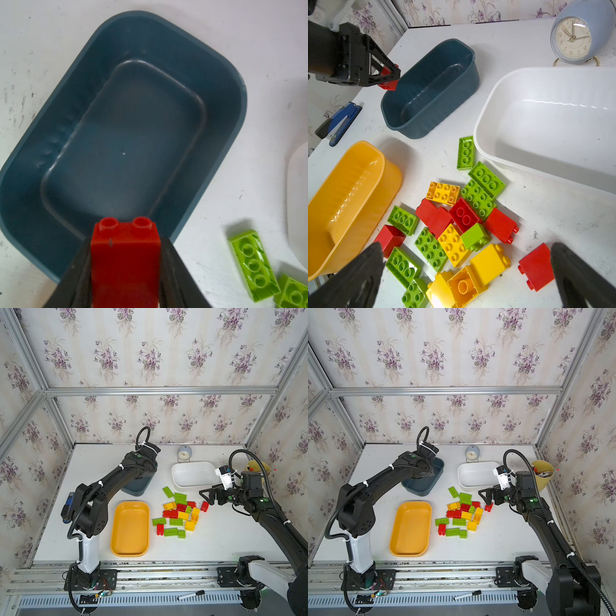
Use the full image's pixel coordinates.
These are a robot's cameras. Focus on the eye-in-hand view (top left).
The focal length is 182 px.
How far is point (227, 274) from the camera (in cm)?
21.4
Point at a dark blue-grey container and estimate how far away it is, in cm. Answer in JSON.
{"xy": [124, 140], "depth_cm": 23.0}
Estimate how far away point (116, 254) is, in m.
0.078
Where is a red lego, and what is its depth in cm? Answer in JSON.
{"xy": [125, 253], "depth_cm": 7.8}
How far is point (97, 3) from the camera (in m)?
0.255
